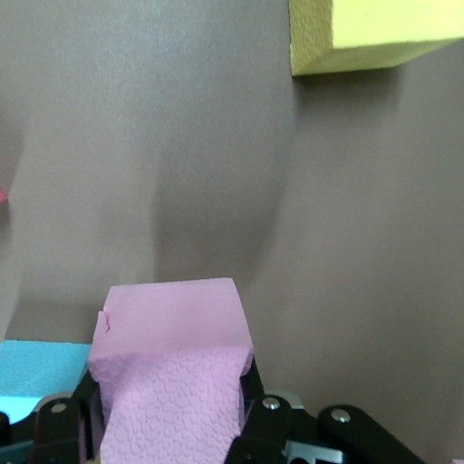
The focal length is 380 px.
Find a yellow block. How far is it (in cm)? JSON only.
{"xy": [341, 33], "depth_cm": 16.8}
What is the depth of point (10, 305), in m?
0.244
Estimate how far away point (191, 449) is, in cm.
13.6
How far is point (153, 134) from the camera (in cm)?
22.8
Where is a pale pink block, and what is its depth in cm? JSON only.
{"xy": [172, 351], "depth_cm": 13.0}
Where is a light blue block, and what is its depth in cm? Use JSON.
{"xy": [22, 371], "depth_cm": 21.6}
